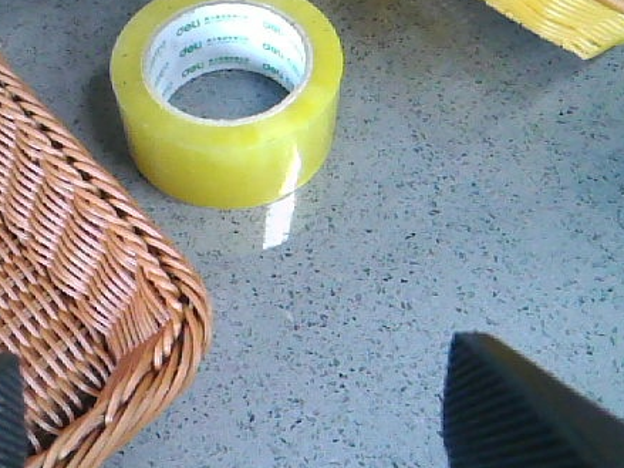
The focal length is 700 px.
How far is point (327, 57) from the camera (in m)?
0.33
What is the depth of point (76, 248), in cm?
29.1
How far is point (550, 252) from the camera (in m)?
0.32
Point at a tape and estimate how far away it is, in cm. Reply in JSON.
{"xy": [196, 30], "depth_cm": 36.8}
